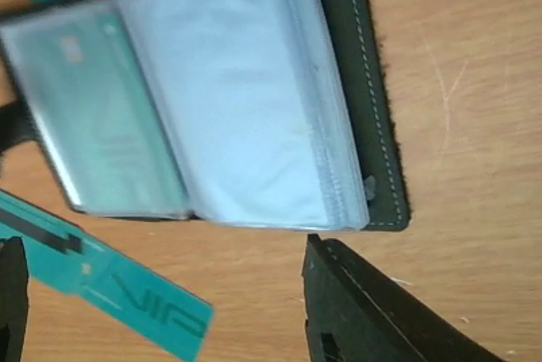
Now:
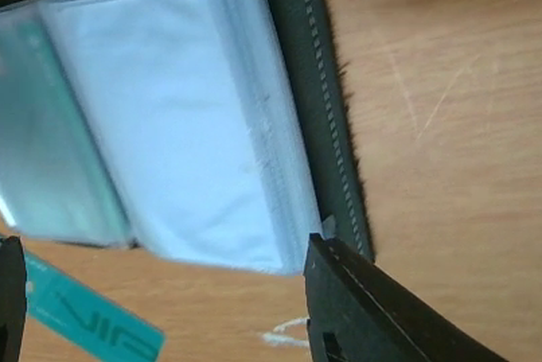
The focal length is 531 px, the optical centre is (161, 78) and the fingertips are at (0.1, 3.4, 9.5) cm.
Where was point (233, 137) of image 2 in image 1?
[285, 105]
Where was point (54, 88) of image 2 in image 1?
[126, 71]
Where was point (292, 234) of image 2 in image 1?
[337, 191]
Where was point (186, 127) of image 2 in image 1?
[244, 97]
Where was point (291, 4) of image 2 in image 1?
out of view
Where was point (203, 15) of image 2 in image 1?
out of view
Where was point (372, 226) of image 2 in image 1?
[408, 185]
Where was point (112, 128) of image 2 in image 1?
[177, 104]
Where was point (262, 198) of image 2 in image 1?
[311, 158]
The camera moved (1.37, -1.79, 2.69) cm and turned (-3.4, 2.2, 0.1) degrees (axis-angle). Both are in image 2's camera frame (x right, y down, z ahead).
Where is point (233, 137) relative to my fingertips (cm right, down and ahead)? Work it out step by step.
Same point in image 1: (285, 105)
Lens distortion: small
With the camera's turn undone = (285, 105) rotated by (3.4, -2.2, -0.1) degrees = (264, 73)
Disparity in y = 73 - 137 = -64 px
Pixels from centre = 73 - 78 = -5 px
Depth = (focal length * move down - pixels from centre * move ahead) / disparity = (531 * (-1.79) - (-5) * 2.69) / (-64) = (-950.49 - (-13.45)) / (-64) = -937.04 / (-64) = 14.6 cm
Right of the camera = (x - centre x) * depth / focal length = (233 - 161) * 14.6 / 531 = 2.0 cm
Down from the camera = (y - centre y) * depth / focal length = (137 - 78) * 14.6 / 531 = 1.6 cm
Offset = (right, down, depth) - fingertips = (2.0, 1.6, 14.6) - (0.1, 3.4, 9.5) = (1.9, -1.8, 5.1) cm
Between the fingers? no
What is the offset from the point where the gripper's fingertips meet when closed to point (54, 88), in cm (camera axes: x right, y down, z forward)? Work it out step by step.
Same point in image 1: (126, 71)
Lens distortion: small
With the camera's turn undone = (126, 71) rotated by (3.4, -2.2, -0.1) degrees = (105, 39)
Disparity in x = 105 - 54 = 51 px
Pixels from centre = 105 - 161 = -56 px
Depth = (focal length * move right - pixels from centre * move ahead) / disparity = (531 * 1.37 - (-56) * 2.69) / 51 = (727.47 - (-150.64)) / 51 = 878.11 / 51 = 17.2 cm
Right of the camera = (x - centre x) * depth / focal length = (54 - 161) * 17.2 / 531 = -3.5 cm
Down from the camera = (y - centre y) * depth / focal length = (88 - 78) * 17.2 / 531 = 0.3 cm
Offset = (right, down, depth) - fingertips = (-3.5, 0.3, 17.2) - (0.1, 3.4, 9.5) = (-3.6, -3.1, 7.7) cm
Between the fingers? no
